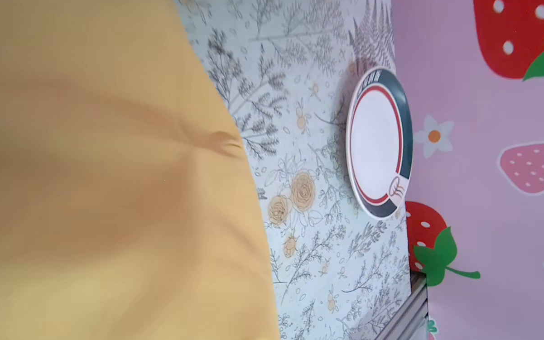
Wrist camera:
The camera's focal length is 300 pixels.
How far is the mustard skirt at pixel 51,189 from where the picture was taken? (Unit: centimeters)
13.7 centimeters
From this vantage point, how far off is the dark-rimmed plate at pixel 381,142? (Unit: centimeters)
42.7 centimeters
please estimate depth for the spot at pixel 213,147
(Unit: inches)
7.0 inches
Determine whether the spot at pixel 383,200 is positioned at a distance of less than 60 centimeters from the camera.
yes
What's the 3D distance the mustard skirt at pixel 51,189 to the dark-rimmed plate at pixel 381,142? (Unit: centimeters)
38.4 centimeters
